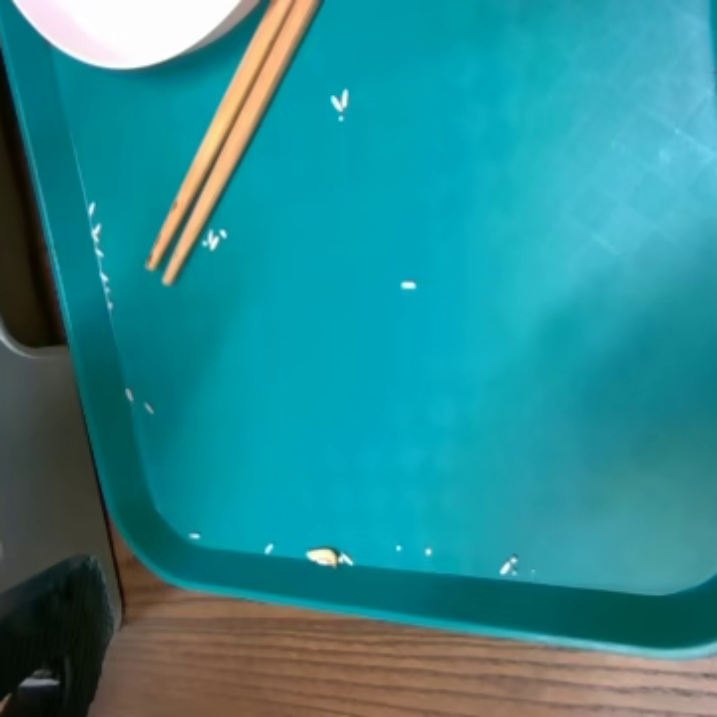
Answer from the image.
How far does the TCP still need to travel forward to reach the level of the teal tray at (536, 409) (centimeters)?
12.3 centimeters
What's the along-axis gap between the gripper tips and the bowl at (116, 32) (centimeters)?
21.7 centimeters
Please state the horizontal and vertical adjustment that aligns the gripper's axis with the bowl. Answer in centimeters.
12.2 centimeters left, then 8.3 centimeters up
